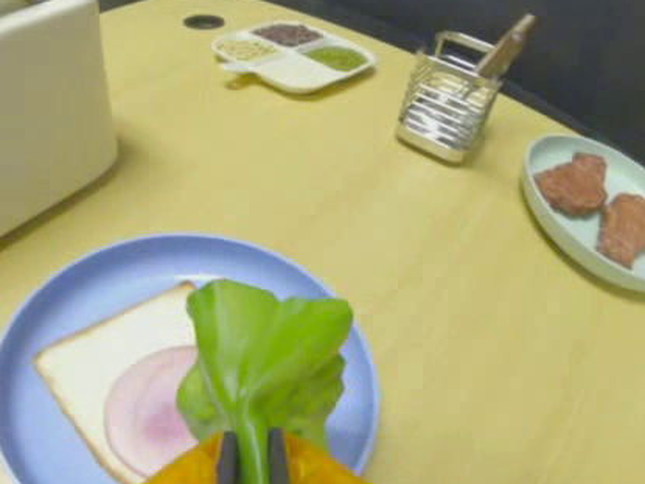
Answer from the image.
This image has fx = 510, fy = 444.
Question: What's the distance between the small divided condiment dish near (296, 58) and the leafy greens near (264, 361)? I need it in mm.
Answer: Somewhere around 482 mm.

Question: Determine whether the spot at (277, 45) is located at a distance greater than 800 mm from the camera.
Answer: no

Question: What's the z-distance of the leafy greens near (264, 361) from the camera? I need it in mm.
Answer: About 150 mm from the camera.

Question: Report the depth value at the bread slice near (100, 368). I need it in mm.
Answer: The depth is 242 mm.

Question: Tell me the distance from the camera to the small divided condiment dish near (296, 58). I need it in mm.
Answer: Approximately 542 mm.

Question: Please compare the spot at (630, 218) and the spot at (69, 397) and say which is nearer to the camera.
Answer: The nearer one is the spot at (69, 397).

Question: How far is the spot at (630, 218) to the bread slice near (100, 368)? I need it in mm.
Answer: Around 470 mm.

Question: What's the camera's distance to the spot at (128, 378)? I need it in mm.
Answer: Depth: 241 mm.

